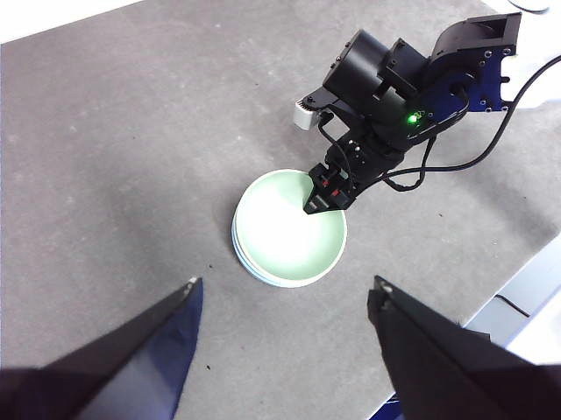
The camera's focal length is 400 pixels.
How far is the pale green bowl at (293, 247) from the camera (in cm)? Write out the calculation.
Real size ≈ 14.6 cm
Edge pixels: (247, 189), (326, 272)
Apparent size = √((326 − 247)² + (272 − 189)²) = 115 px
Distance from the camera = focal length × real size / apparent size = 400 × 14.6 / 115 = 50.8 cm
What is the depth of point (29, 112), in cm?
60.5
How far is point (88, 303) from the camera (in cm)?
47.5
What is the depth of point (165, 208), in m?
0.552
